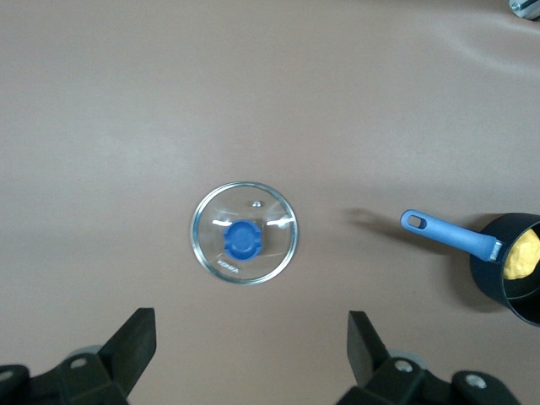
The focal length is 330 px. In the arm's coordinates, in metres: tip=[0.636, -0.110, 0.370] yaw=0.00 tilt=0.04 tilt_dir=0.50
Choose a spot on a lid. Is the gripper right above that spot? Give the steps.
Lid: at (244, 233)
Where the gripper would land: (258, 233)
Gap right in the image ≈ -0.021 m
Gap up in the image ≈ 0.000 m
Image right, in the arm's axes = (cos(yaw), sin(yaw)) = (cos(0.00), sin(0.00)) = (1.000, 0.000)
Image up, in the arm's axes = (-sin(yaw), cos(yaw)) = (0.000, 1.000)
Move = gap right × image right + gap up × image up = -0.021 × (1.000, 0.000) + 0.000 × (0.000, 1.000) = (-0.021, 0.000) m
Target = tip + move = (0.636, -0.110) + (-0.021, 0.000) = (0.615, -0.110) m
Length of the move = √((-0.021)² + 0.000²) = 0.021 m
Lined up (within 0.02 m)? 0.021 ≥ 0.02, so no
